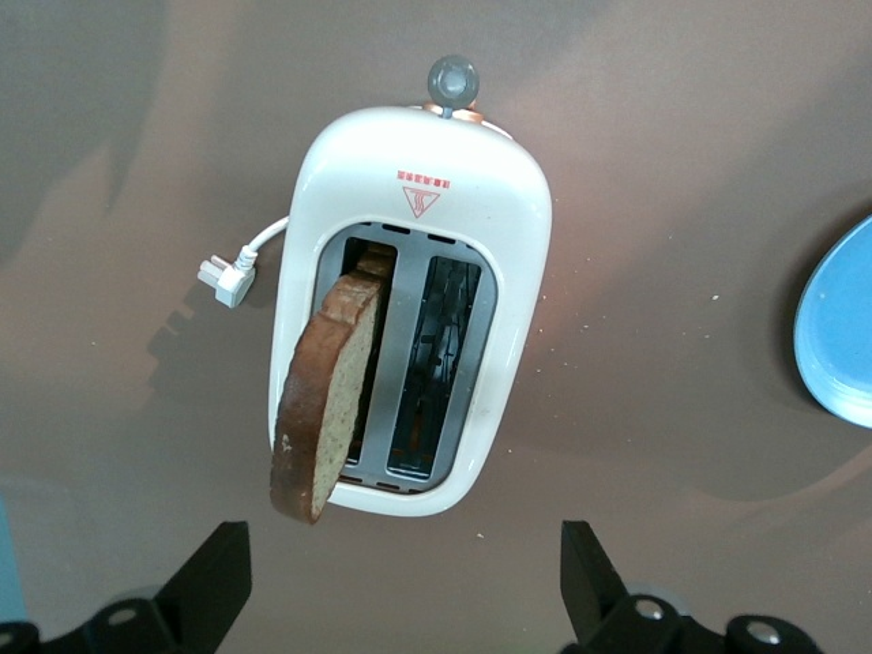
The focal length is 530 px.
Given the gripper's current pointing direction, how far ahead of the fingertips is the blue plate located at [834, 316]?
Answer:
25.5 centimeters.
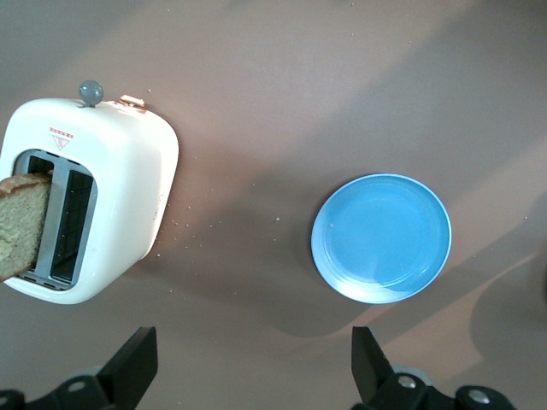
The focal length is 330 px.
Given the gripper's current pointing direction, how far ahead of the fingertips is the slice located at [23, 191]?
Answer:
15.7 centimeters.
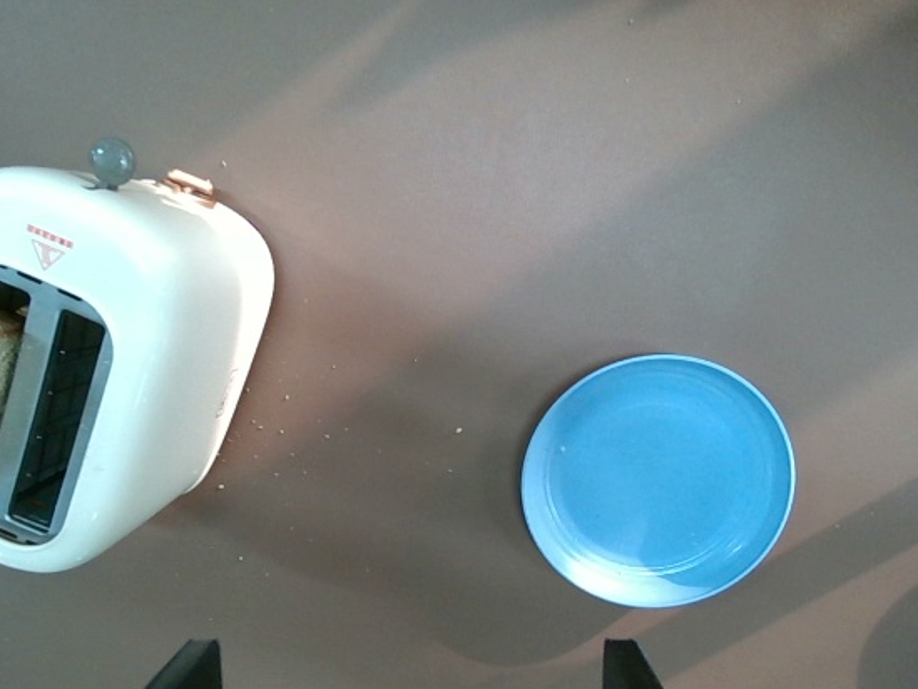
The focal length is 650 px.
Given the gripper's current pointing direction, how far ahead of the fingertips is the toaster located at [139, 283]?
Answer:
16.8 centimeters.
